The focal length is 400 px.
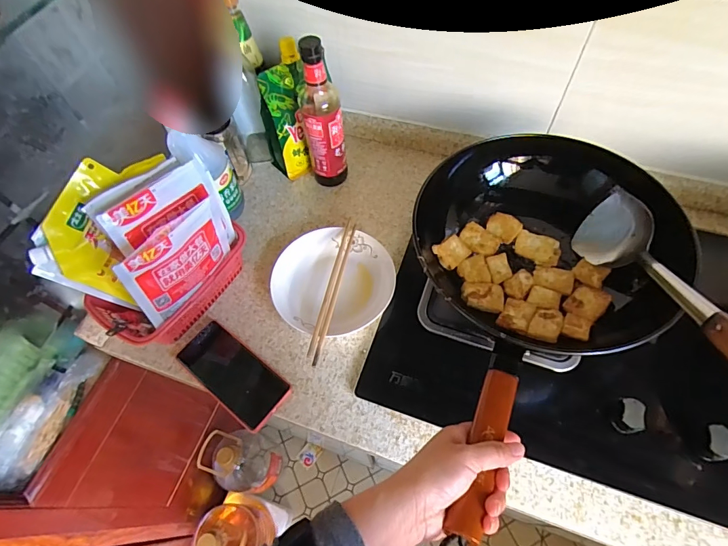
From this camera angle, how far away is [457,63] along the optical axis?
0.660 m

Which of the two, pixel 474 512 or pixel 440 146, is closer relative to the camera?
pixel 474 512

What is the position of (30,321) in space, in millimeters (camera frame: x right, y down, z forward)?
(-418, 61, 506)

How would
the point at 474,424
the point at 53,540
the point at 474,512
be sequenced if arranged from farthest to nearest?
1. the point at 53,540
2. the point at 474,424
3. the point at 474,512

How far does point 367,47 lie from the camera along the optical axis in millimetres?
660

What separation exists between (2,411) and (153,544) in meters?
0.567

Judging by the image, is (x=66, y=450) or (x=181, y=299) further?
(x=66, y=450)

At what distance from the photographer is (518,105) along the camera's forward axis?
2.189 ft

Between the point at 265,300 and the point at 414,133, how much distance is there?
15.68 inches

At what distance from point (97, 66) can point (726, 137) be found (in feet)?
2.842

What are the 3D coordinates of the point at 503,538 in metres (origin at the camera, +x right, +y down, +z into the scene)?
(0.368, 0.704, 1.068)

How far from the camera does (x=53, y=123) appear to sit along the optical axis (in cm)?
47.6

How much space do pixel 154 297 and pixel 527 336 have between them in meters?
0.454

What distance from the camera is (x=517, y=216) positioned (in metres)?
0.589

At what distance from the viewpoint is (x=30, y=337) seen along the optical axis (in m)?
0.513

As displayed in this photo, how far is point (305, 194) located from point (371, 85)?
0.722 feet

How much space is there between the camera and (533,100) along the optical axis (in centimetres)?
65.6

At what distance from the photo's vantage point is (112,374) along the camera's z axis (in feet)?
2.112

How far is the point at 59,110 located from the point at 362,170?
1.461ft

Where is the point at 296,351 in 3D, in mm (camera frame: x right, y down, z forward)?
(-96, 112, 578)

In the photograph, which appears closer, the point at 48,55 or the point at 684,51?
the point at 48,55

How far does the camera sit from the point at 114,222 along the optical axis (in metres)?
0.456

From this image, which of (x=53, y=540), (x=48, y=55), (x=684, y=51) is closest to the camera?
(x=48, y=55)
